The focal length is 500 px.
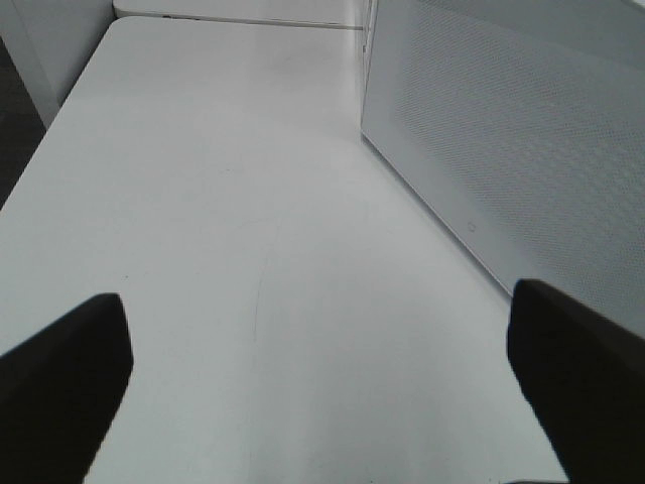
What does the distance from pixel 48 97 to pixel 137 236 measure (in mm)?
244

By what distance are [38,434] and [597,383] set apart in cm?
9.7

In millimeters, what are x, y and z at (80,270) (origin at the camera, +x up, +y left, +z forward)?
(-43, 205, 426)

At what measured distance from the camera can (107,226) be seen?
459 millimetres

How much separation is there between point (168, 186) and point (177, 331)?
163 mm

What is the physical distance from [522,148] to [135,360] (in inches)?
12.59

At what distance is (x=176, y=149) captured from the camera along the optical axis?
0.530 meters

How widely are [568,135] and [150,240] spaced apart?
0.344 meters

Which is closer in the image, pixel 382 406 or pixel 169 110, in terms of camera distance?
pixel 382 406

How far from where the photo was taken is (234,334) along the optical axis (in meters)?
0.393

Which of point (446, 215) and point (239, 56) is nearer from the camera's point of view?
point (446, 215)

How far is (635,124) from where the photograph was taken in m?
0.269

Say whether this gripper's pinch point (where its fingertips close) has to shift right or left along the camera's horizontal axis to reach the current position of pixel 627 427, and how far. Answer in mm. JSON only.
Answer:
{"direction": "right", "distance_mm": 50}

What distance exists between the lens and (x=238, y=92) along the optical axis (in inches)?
23.66

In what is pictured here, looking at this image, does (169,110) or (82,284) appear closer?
(82,284)

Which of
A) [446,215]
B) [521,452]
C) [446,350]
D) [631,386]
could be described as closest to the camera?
[631,386]

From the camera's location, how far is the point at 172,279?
1.388 ft

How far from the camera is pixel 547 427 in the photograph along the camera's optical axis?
0.354 feet

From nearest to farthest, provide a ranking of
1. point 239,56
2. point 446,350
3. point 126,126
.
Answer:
point 446,350 < point 126,126 < point 239,56

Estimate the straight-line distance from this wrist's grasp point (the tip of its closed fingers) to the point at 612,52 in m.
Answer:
0.243

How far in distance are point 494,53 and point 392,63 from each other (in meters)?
0.125

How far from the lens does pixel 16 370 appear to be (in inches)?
3.28

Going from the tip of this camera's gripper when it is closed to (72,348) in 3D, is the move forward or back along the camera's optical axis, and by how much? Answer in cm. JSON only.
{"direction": "back", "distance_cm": 2.6}

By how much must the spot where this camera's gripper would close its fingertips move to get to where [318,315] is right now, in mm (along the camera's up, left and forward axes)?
(-46, 1, 286)

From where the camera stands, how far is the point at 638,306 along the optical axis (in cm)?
30.6

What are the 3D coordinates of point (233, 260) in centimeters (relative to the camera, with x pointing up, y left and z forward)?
(-3.6, 7.7, 43.9)

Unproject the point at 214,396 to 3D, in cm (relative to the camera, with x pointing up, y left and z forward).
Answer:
(-12.7, 7.7, 36.0)
